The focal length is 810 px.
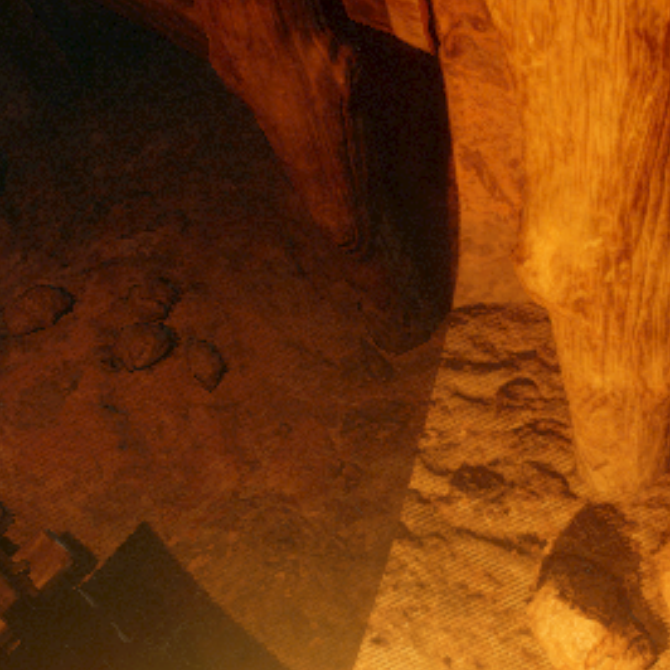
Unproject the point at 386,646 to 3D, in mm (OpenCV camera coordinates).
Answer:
(180, 1057, 2619)

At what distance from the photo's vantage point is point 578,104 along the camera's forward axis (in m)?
1.40

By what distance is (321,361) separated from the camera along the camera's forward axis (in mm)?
3490

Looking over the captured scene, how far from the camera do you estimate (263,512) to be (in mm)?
3049

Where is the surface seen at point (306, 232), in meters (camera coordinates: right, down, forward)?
(-0.09, -0.40, 3.52)

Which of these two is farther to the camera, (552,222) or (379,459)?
(379,459)

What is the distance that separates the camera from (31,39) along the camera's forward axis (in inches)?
182

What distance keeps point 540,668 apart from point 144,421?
6.31ft

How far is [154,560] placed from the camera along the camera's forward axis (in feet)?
10.1

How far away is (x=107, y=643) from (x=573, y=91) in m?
2.42

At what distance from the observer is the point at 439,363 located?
326cm

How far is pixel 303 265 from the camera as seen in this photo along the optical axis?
361 cm

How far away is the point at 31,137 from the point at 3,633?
9.06 ft

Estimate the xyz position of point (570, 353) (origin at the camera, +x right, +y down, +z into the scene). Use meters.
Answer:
(0.62, 0.05, 2.05)

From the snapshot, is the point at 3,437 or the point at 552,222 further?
the point at 3,437

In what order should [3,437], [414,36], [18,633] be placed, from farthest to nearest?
[3,437] → [18,633] → [414,36]

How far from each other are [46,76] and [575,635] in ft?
13.0

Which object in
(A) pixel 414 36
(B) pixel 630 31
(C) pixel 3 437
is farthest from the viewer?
(C) pixel 3 437

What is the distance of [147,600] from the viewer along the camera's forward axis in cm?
298

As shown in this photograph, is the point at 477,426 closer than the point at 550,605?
No

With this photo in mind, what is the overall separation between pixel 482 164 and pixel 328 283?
36.4 inches

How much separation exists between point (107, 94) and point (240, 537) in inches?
112

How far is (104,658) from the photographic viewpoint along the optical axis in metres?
2.83
